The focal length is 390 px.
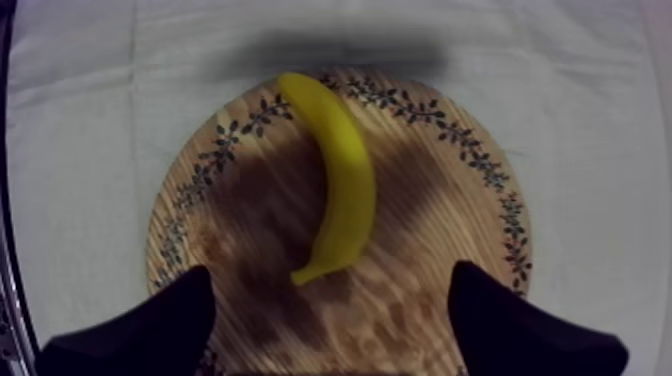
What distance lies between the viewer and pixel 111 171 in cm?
26.0

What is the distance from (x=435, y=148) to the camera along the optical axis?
0.287 m

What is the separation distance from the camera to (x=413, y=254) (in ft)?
0.957

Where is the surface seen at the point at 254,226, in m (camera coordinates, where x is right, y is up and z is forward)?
(-0.067, -0.027, 0.277)

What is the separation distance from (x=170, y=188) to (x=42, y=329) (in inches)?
7.68

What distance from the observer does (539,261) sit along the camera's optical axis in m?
0.309

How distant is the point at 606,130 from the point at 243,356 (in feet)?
1.260

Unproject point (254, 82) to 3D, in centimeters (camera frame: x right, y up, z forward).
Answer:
(-6.8, 7.9, 27.3)

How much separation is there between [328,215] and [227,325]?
11.6 centimetres

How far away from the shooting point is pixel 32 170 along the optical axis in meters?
0.249

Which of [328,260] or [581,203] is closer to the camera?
[328,260]

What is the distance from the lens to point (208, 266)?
0.270m

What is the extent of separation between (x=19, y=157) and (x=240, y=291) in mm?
230

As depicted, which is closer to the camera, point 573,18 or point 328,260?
point 328,260

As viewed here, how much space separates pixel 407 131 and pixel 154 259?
0.692 feet

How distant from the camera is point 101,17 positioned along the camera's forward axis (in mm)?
252

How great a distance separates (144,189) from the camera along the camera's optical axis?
0.265m

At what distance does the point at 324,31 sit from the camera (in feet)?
0.914

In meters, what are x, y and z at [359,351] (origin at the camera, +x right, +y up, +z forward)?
(0.010, -0.128, 0.289)

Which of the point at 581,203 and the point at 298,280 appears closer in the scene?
the point at 298,280

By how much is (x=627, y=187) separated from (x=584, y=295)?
0.388ft
